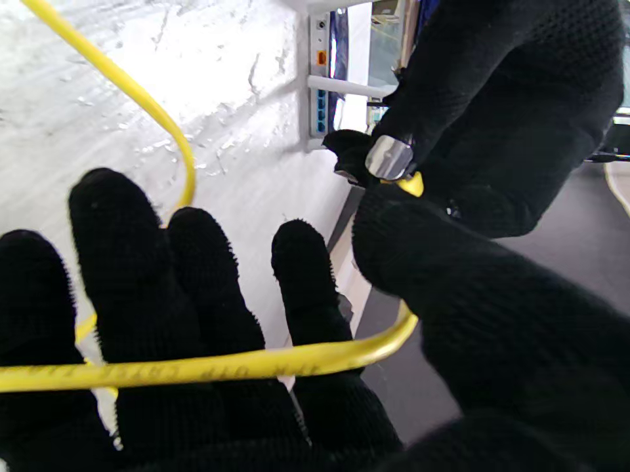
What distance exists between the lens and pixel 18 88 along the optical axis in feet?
0.411

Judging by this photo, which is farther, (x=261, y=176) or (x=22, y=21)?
(x=261, y=176)

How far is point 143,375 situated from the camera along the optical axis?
0.075 metres

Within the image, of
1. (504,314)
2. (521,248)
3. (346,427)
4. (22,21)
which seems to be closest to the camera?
(504,314)

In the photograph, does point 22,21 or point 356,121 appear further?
point 356,121

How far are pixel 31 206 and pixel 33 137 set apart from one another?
0.092 feet

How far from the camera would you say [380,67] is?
1.678 meters

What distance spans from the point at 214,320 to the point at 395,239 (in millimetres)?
54

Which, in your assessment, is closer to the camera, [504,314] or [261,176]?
[504,314]

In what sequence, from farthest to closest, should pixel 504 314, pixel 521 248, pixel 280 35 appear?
pixel 521 248
pixel 280 35
pixel 504 314

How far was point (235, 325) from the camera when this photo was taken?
10.1cm

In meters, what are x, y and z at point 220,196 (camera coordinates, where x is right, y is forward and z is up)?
(-0.078, 0.289, 0.032)

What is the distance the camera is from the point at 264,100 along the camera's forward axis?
0.336 metres

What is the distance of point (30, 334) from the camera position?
3.01 inches

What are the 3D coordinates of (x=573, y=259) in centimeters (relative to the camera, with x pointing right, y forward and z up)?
(46.4, 69.8, -4.2)

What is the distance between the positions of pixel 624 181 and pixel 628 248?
0.873 ft

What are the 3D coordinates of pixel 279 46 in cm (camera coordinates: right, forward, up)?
(-3.5, 34.9, 18.5)

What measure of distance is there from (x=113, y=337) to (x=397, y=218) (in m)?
0.067

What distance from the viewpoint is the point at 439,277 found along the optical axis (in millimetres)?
69

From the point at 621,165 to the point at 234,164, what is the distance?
103.6 cm

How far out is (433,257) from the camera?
0.071 m

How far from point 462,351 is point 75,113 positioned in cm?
17.5

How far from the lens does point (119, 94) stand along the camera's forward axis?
172 millimetres
